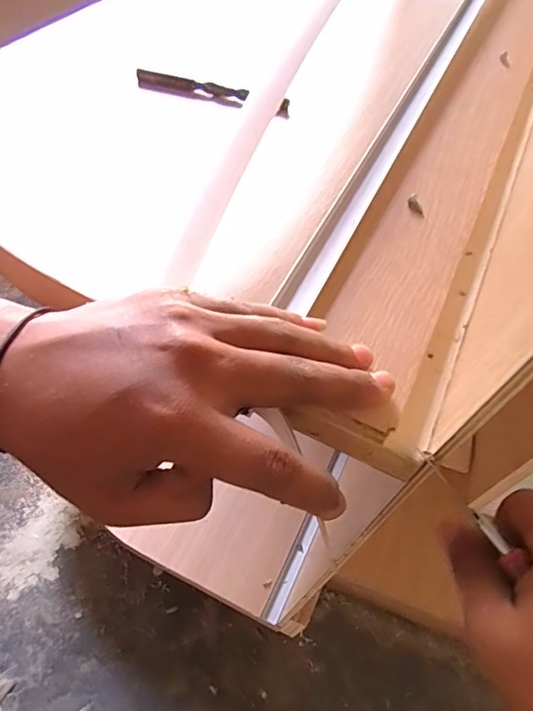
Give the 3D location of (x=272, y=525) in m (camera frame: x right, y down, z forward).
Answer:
(0.007, 0.210, 0.572)

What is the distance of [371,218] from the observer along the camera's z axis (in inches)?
11.72

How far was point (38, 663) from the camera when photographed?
20.48 inches

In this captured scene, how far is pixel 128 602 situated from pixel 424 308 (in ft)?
1.737

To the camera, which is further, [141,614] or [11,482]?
[11,482]

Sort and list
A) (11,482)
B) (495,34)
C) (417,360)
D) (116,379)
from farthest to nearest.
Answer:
(11,482), (495,34), (417,360), (116,379)

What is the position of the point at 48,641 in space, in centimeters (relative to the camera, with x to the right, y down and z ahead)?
(-26.3, 34.7, 53.7)

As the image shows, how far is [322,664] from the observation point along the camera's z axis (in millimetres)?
568

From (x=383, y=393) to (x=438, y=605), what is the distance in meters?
0.492

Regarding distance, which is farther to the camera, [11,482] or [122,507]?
[11,482]

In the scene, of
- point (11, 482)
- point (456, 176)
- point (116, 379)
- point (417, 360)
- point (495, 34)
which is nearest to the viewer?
point (116, 379)

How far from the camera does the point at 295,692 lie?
0.543m

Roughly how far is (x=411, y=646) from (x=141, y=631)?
350 millimetres

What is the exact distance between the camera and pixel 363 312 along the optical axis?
251mm

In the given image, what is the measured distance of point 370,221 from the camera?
0.296 metres

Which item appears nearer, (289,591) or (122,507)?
(122,507)

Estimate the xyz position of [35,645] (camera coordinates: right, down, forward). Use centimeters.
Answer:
(-27.8, 34.9, 53.3)

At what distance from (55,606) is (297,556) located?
30.9 centimetres

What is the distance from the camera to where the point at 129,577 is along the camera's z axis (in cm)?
59.6

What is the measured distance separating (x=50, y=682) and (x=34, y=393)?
526 mm

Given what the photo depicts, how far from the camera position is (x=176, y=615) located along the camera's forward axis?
0.576 m

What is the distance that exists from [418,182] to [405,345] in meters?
0.143

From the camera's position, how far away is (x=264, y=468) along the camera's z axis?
0.164m
